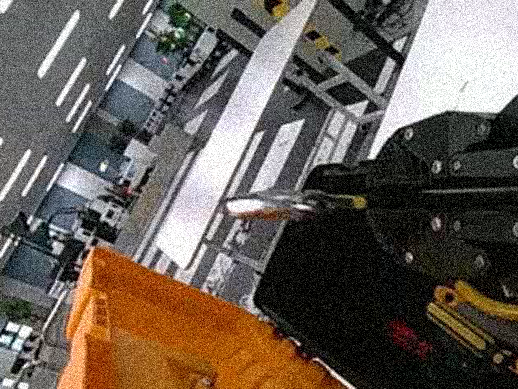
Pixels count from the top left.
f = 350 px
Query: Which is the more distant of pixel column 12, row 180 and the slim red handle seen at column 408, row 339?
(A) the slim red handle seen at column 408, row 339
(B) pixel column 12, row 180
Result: (B)
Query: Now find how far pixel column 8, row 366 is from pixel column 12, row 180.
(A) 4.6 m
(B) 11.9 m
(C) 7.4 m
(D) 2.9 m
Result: (C)
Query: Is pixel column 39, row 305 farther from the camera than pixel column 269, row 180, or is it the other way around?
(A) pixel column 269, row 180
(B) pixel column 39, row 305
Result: (B)
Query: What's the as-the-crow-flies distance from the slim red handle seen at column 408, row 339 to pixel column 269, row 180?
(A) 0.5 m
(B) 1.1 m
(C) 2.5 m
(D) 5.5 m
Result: (C)
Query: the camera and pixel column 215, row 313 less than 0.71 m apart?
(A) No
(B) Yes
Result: (B)
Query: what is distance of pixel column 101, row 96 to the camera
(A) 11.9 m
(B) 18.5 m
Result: (A)
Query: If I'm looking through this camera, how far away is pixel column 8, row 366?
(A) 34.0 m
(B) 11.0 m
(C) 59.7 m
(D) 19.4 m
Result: (B)
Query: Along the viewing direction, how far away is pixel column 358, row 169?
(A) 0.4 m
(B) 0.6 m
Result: (A)
